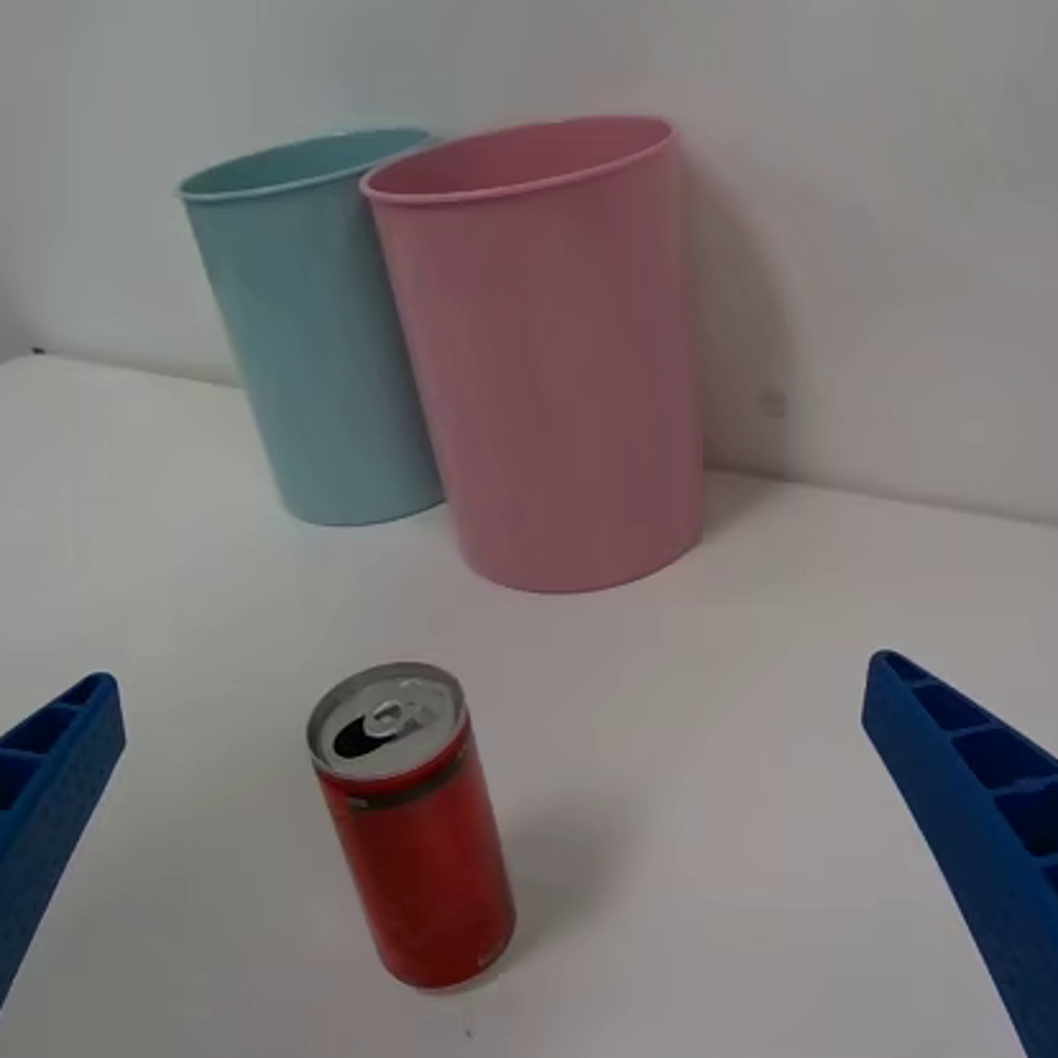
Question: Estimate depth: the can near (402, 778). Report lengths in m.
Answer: 0.303 meters.

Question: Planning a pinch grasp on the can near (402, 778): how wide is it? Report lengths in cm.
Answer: 4.9 centimeters.

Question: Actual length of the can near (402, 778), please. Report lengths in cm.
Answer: 11.2 centimeters.

